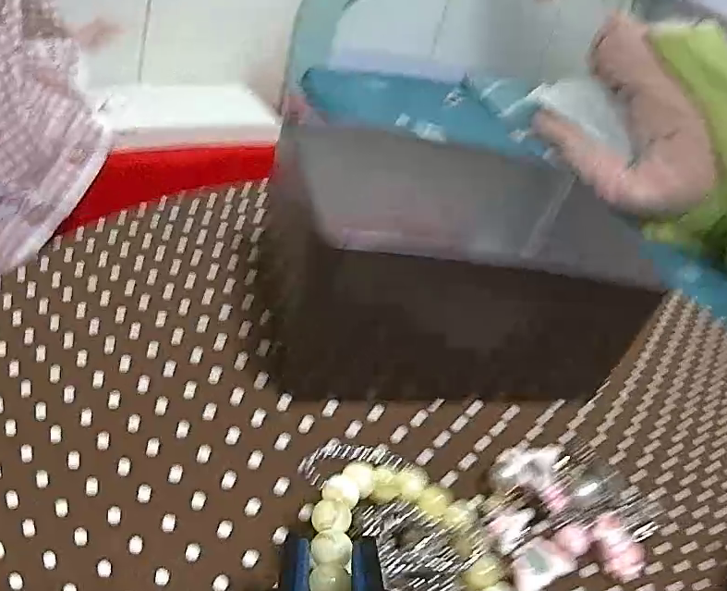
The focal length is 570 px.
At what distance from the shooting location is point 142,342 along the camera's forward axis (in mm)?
199

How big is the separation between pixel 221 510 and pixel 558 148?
4.676 feet

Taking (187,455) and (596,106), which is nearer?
(187,455)

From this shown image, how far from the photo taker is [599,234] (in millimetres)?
218

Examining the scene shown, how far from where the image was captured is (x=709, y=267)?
1231 mm

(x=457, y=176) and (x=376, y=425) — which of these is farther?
(x=457, y=176)

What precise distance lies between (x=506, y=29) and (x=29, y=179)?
1.40 meters

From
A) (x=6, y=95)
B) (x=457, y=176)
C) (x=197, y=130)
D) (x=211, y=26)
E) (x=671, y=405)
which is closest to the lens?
(x=457, y=176)

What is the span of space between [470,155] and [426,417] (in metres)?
0.12

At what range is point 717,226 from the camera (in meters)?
1.17

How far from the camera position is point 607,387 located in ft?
0.83

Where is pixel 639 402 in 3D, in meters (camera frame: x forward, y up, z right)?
(0.251, -0.047, 0.136)

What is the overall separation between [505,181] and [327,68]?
136.2cm

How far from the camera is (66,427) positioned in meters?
0.16

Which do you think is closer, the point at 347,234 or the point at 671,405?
the point at 347,234

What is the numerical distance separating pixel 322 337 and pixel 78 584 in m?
0.10

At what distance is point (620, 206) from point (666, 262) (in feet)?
0.58

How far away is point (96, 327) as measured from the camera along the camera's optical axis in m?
0.20

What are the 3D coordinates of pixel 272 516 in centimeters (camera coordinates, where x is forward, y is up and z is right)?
(15.7, -6.5, -2.7)

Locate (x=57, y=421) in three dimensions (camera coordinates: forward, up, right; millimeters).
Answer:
(162, -37, -100)

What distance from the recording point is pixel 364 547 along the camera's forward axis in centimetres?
11.1

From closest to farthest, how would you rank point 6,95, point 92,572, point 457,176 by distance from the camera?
point 92,572 < point 457,176 < point 6,95

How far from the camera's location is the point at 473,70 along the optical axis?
165.8 centimetres
